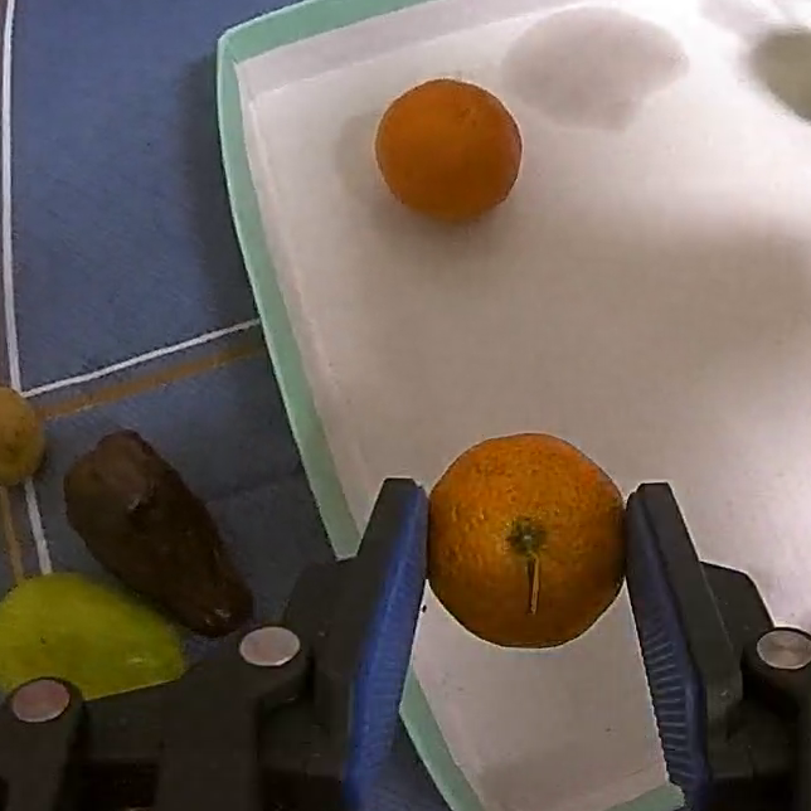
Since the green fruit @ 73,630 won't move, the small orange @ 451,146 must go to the left in the image to meet it.
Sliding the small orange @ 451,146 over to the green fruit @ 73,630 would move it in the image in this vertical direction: down.
